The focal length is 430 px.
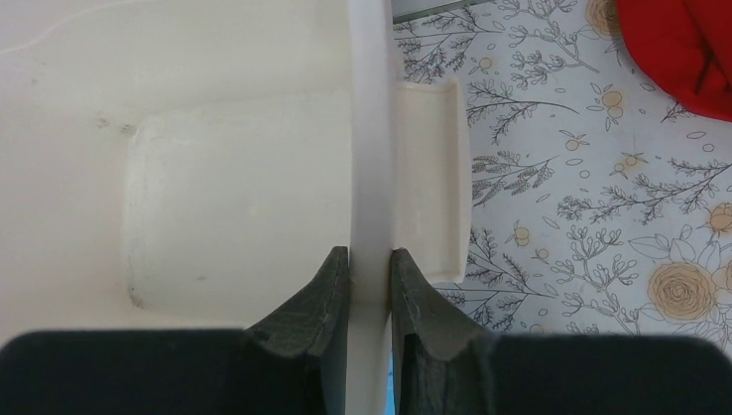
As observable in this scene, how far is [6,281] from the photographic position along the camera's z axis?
29.7 centimetres

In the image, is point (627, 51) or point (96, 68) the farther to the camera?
point (96, 68)

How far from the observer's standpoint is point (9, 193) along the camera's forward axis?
0.303 m

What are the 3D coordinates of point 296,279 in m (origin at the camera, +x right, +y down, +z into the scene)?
(-0.049, 0.051, 0.306)

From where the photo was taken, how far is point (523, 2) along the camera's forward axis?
323mm

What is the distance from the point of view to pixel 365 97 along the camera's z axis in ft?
0.463

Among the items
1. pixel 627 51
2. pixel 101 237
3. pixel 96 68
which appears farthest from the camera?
pixel 101 237

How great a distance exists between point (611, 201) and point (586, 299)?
7.1cm

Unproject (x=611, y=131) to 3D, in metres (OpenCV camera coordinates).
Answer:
(0.175, -0.054, 0.299)

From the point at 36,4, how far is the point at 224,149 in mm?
137

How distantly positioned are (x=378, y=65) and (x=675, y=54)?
0.244 meters

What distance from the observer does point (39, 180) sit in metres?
0.317

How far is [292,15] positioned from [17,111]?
0.214 m

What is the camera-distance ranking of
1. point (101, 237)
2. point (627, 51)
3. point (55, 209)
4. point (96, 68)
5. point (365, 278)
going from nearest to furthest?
point (365, 278) → point (627, 51) → point (96, 68) → point (55, 209) → point (101, 237)

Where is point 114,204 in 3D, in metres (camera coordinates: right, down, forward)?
(-0.208, -0.003, 0.356)

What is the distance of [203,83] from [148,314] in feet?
0.629

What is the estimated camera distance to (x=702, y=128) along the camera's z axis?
0.931 feet

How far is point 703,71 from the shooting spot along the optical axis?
0.276 m

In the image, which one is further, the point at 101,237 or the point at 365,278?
the point at 101,237

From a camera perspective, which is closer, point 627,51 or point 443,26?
point 627,51

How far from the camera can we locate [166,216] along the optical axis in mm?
343

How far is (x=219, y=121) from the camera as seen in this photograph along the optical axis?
0.329m

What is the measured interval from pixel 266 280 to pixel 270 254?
0.74 inches
